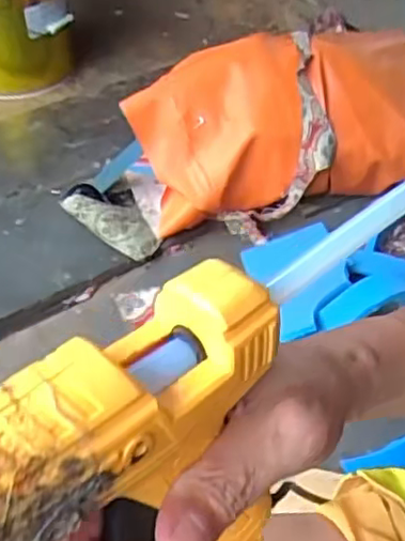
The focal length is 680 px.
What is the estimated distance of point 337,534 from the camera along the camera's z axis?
1.223 ft

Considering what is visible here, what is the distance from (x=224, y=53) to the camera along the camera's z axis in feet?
3.715

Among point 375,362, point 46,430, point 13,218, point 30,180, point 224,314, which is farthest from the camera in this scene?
point 30,180

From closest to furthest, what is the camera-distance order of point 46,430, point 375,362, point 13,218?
point 46,430 → point 375,362 → point 13,218

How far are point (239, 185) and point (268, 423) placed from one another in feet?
3.012

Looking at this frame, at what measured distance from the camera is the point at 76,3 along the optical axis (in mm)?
1807

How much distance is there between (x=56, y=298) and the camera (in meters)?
1.115

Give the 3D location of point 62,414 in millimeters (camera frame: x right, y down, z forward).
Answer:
(-35, 37, 173)

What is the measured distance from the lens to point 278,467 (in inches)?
8.88

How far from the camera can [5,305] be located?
113.7 centimetres

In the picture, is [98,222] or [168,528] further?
[98,222]

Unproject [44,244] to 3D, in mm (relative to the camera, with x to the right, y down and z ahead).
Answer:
(-272, -43, 1214)

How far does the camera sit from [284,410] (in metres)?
0.230

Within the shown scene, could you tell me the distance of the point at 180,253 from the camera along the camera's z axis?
120.0 centimetres

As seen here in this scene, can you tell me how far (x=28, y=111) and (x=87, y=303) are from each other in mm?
608

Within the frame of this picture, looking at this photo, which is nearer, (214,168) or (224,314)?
(224,314)

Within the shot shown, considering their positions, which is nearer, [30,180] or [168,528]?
[168,528]

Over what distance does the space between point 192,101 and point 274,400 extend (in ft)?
3.021

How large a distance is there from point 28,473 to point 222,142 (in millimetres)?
972

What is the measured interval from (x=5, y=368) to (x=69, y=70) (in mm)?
1000

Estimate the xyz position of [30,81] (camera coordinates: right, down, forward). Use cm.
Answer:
(-42.5, -46.6, 178.4)

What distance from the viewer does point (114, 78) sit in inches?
65.15

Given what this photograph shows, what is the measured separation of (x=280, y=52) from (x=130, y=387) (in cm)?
104.0
